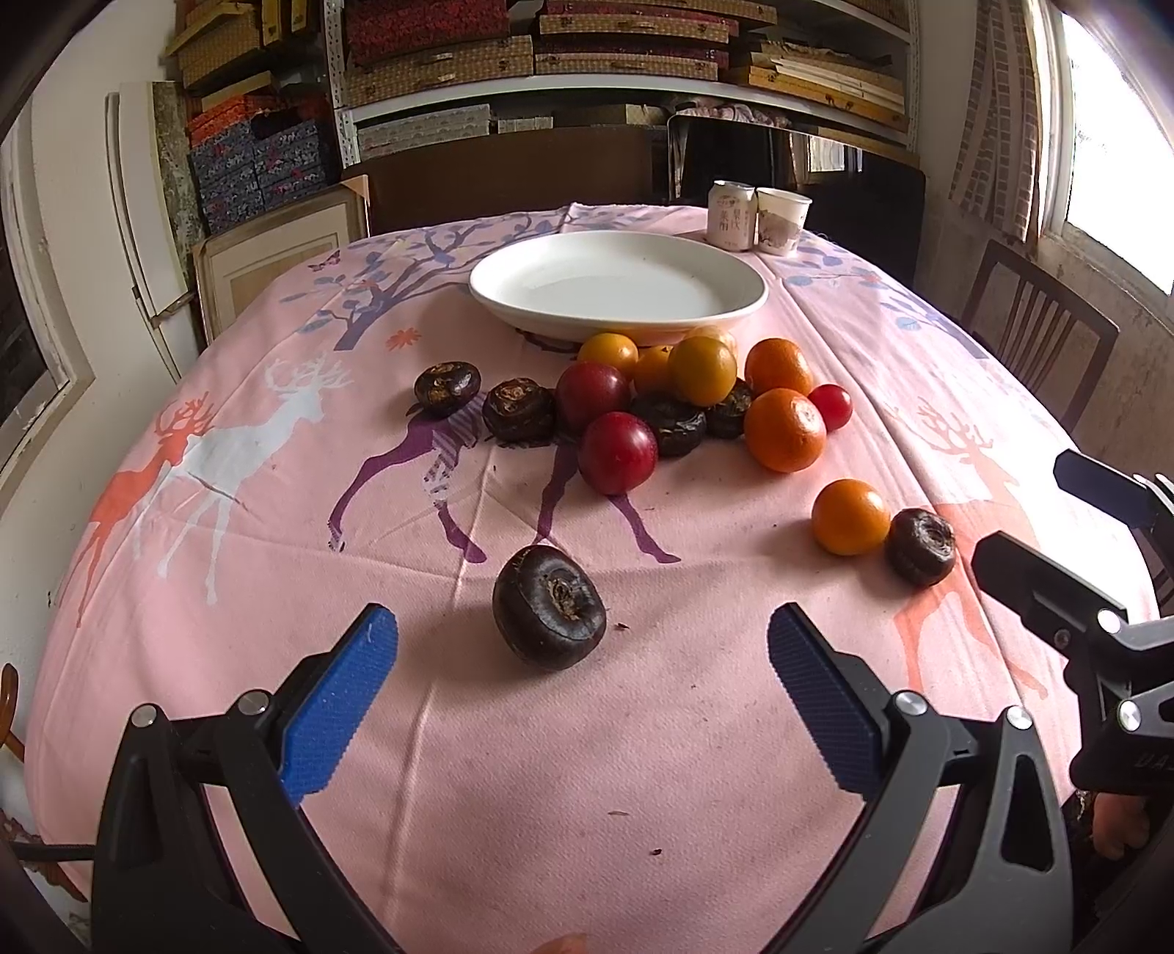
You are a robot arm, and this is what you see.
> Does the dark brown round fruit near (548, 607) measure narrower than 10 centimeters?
Yes.
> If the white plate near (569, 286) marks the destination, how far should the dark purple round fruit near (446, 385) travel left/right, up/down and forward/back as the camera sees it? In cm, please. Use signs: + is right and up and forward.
(+7.0, +12.5, +13.5)
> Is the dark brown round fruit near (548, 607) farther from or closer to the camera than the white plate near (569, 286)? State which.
closer
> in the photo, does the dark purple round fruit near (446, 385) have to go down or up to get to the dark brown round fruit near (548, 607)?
down
